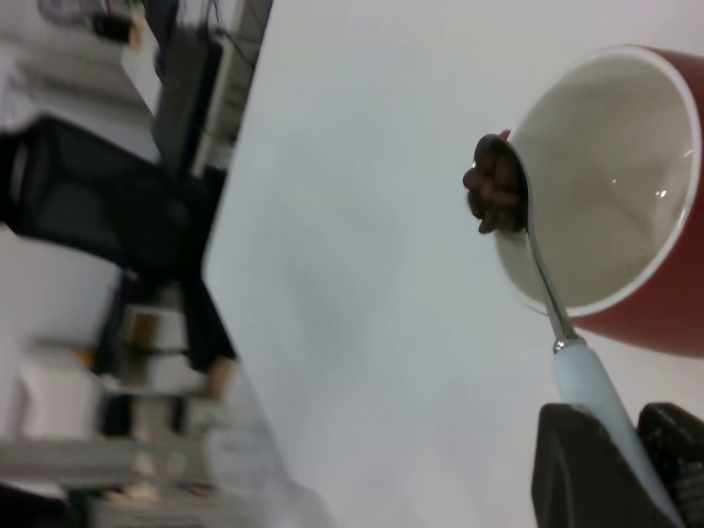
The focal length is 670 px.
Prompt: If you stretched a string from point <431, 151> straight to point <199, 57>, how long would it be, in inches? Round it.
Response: ~35 inches.

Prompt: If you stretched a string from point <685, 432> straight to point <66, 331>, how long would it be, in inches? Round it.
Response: ~120 inches.

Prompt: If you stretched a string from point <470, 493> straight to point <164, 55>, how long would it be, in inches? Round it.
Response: ~54 inches.

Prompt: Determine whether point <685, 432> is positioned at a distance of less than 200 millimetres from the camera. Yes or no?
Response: Yes.

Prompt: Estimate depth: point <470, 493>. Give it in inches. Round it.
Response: ~14 inches.

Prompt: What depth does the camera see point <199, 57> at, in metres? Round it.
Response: ~1.20 metres.

